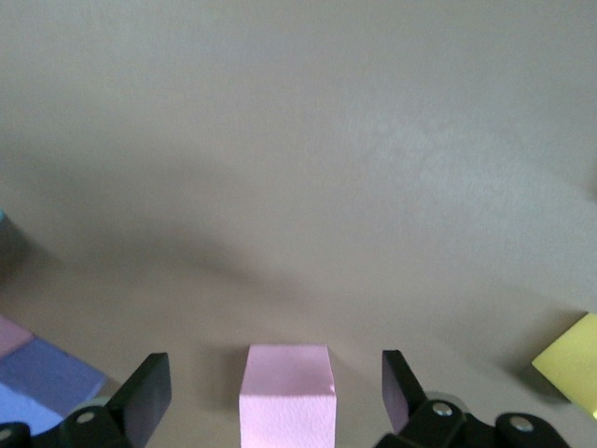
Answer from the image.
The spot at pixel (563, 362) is 0.8 inches above the table.
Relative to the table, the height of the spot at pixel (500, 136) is 0.0 inches.
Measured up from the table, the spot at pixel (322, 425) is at 2.5 inches.
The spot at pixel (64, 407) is 1.8 inches above the table.
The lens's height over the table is 10.2 inches.
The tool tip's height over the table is 4.2 inches.
